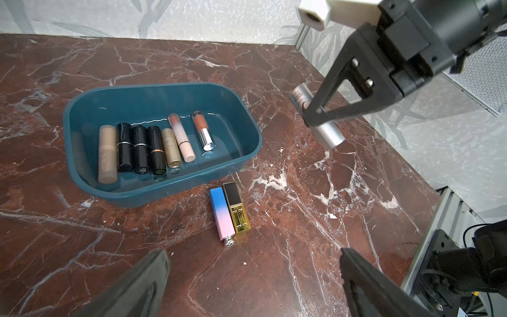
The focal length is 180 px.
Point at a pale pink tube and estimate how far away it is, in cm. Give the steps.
Location: (181, 141)
Edge pixels: (171, 113), (191, 161)
Size in pixels = √((191 - 171)² + (161 - 113)²) = 52 px
Actual size ≈ 9.4 cm
Depth = focal length × actual size / size in pixels = 180 × 9.4 / 52 = 32.5 cm
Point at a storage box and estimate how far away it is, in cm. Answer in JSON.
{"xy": [153, 101], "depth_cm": 29.3}
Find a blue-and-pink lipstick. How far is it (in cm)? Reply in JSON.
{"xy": [222, 214], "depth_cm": 25.9}
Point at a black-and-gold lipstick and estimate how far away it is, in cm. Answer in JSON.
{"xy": [236, 208], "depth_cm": 26.8}
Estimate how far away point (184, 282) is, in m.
0.217
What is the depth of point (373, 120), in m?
0.660
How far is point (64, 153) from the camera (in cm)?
24.8
